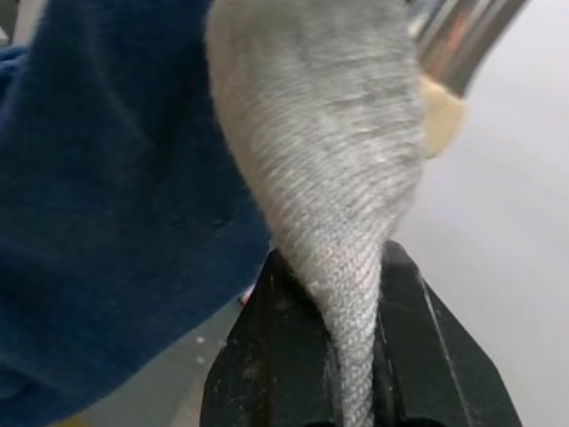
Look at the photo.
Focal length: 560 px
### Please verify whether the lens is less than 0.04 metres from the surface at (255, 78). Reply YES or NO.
NO

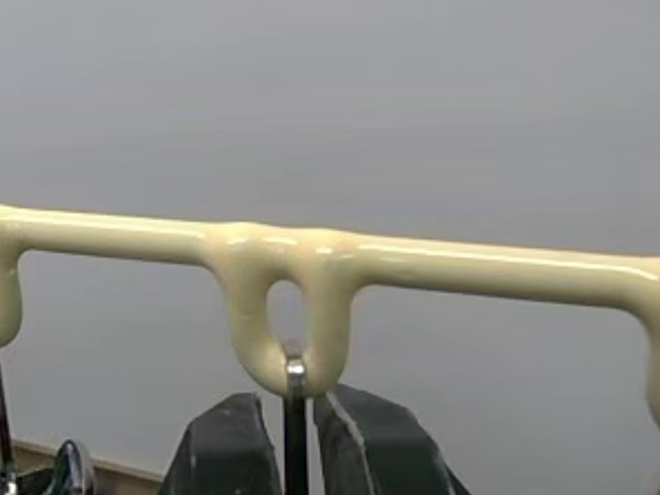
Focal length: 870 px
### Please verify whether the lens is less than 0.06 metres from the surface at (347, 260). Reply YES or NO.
NO

